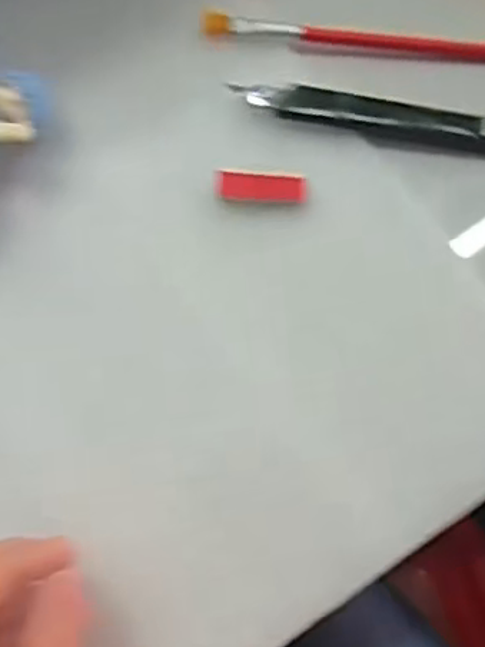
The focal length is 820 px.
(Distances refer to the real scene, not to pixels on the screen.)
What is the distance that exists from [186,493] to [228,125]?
15.7 centimetres

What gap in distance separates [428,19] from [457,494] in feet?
0.74

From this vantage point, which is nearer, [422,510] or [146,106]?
[422,510]

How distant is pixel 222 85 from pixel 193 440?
155mm

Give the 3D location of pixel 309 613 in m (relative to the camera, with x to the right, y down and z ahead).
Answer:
(0.024, 0.106, 0.296)

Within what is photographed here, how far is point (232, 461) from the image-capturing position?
0.32m

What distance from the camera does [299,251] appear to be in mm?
342

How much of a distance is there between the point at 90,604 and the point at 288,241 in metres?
0.16

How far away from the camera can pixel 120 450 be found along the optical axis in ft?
1.05

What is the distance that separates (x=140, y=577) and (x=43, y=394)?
0.08 metres

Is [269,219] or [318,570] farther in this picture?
[269,219]

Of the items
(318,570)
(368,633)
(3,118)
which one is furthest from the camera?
(368,633)

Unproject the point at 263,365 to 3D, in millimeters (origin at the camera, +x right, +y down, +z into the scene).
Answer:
(9, 17, 330)

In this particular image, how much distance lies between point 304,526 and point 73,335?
4.68 inches

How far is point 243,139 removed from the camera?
1.161 feet

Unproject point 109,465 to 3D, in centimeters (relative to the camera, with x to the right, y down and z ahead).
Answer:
(-5.2, 5.5, 31.6)

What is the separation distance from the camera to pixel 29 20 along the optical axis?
0.36 m

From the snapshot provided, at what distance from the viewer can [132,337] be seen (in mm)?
332

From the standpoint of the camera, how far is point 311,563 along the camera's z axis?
0.991ft

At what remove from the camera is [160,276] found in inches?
13.40

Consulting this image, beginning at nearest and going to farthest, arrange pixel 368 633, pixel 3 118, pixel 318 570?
1. pixel 318 570
2. pixel 3 118
3. pixel 368 633

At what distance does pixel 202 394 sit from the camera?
32.7 centimetres

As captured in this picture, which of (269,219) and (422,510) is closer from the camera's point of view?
(422,510)
